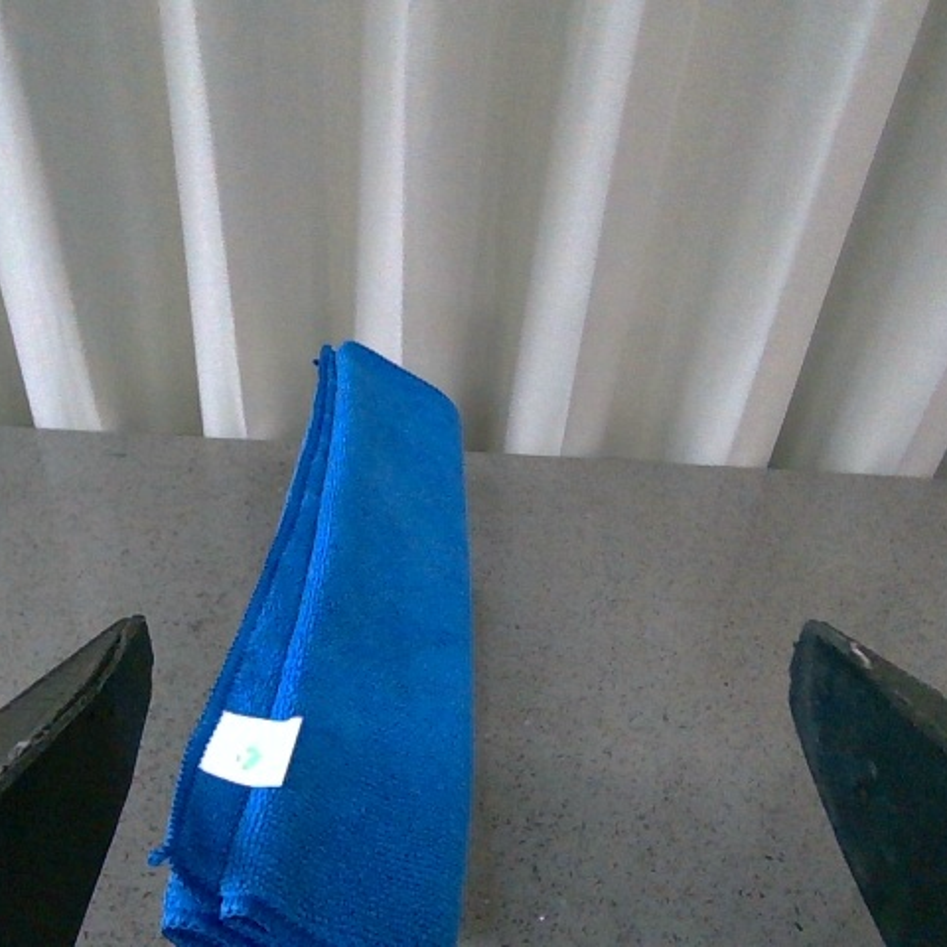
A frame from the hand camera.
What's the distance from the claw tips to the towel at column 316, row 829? 16.8 cm
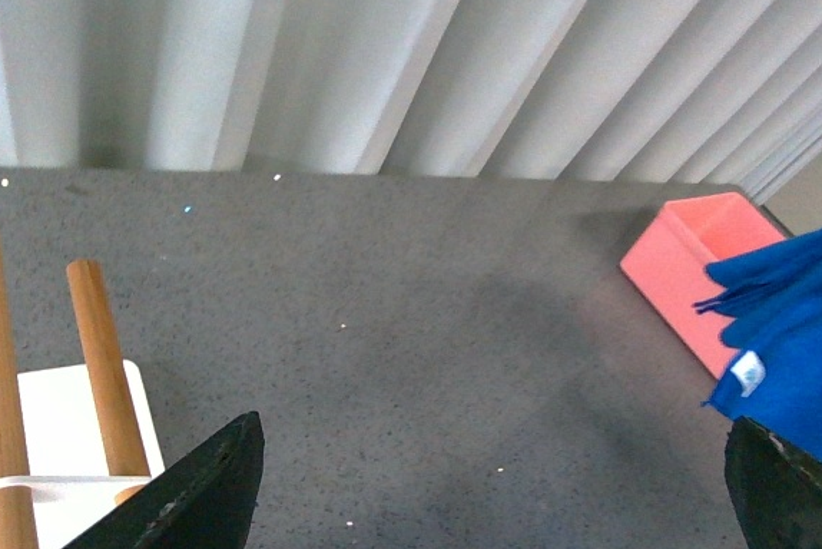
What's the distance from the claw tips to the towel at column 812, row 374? 33.4 cm
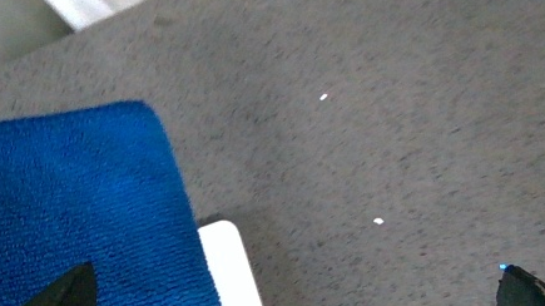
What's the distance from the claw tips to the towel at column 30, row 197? 12.6 cm
